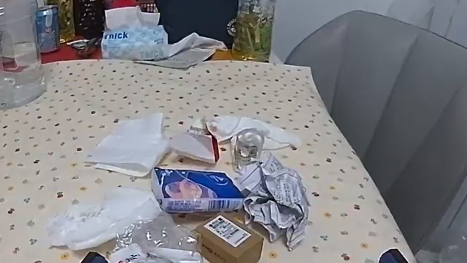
<question>Shifting my gaze from the white tissue wad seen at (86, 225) to the blue packet seen at (180, 191) in this shot, do my eyes move right or left?
A: right
B: left</question>
<answer>A</answer>
<question>Would tapping the white tissue wad from the right move it closer to the middle of the image?
A: no
B: yes</question>
<answer>A</answer>
<question>To get the white napkin seen at (135, 147) more centred, should the arm rotate the camera a bit left?
A: yes
B: no</question>
<answer>A</answer>
<question>If the image were flipped top to bottom before planning, on which side, left or right, would the white napkin seen at (135, 147) appear?
A: left
B: right</question>
<answer>A</answer>
